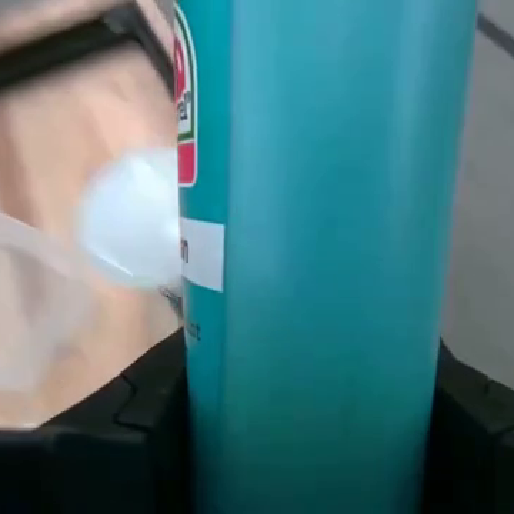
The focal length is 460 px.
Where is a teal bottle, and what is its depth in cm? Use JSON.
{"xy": [321, 86], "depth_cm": 5.7}
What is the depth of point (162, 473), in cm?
6.6
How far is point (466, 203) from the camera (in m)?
1.47
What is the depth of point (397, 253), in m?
0.06
